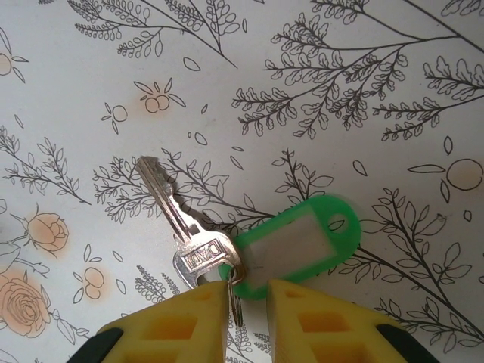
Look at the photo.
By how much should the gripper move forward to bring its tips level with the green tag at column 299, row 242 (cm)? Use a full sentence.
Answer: The gripper's remaining advance to be level with the green tag at column 299, row 242 is 0.8 centimetres.
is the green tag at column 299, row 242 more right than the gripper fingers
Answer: yep
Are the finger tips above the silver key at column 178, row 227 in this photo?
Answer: Nope.
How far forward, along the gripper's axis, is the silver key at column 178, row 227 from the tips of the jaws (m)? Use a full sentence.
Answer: Counting only the direction the gripper points, the silver key at column 178, row 227 is ahead of the jaw tips by 0.017 metres.
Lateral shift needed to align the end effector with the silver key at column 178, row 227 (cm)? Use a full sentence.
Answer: The TCP must translate sideways to align with the silver key at column 178, row 227, by 2.4 centimetres to the left.
